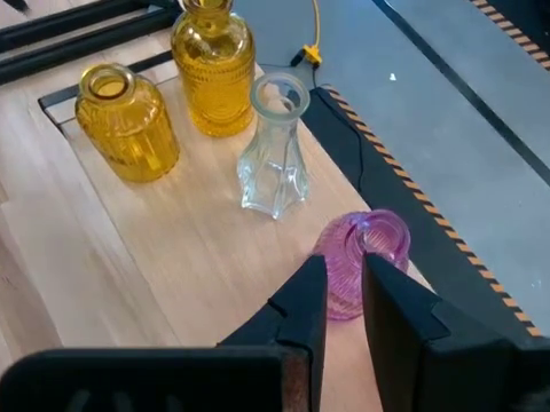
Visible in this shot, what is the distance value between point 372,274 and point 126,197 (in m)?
0.285

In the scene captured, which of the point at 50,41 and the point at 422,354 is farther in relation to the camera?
the point at 50,41

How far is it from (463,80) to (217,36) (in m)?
1.829

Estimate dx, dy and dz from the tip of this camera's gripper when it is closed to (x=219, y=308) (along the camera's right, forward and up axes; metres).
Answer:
(-0.064, 0.189, -0.062)

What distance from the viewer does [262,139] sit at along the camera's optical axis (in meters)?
0.266

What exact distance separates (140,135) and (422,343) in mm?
262

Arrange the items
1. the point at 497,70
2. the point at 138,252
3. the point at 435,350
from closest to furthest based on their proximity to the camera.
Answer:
the point at 435,350 → the point at 138,252 → the point at 497,70

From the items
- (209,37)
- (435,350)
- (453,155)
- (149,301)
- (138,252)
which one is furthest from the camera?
(453,155)

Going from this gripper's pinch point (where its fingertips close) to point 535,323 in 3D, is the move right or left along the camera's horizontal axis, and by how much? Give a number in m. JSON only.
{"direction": "right", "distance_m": 0.953}

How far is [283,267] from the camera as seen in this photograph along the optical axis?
0.312 m

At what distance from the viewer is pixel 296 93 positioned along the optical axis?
24.4cm

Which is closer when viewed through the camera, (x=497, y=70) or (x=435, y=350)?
(x=435, y=350)

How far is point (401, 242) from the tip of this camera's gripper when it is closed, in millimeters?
100

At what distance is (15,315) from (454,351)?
493 mm

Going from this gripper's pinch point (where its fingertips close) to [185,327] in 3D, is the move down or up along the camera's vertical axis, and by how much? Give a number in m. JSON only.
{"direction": "down", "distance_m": 0.075}

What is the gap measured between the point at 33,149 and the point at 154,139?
30.6 cm

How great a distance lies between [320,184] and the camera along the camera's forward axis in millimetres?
345

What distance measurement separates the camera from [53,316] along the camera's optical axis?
427mm

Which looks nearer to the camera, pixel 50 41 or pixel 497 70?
pixel 50 41

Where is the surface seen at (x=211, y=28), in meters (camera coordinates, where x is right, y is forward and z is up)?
(-0.045, 0.270, 0.128)

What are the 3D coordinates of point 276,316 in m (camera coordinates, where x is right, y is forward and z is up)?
(0.000, 0.068, -0.020)

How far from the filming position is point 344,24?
1.828 meters

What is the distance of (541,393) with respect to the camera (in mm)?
33

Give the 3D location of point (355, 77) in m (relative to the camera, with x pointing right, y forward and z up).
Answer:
(0.380, 1.700, 0.603)

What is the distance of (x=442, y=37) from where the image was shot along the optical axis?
185.0 centimetres

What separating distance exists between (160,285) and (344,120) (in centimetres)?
139.5

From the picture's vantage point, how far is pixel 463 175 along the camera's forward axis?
4.996 ft
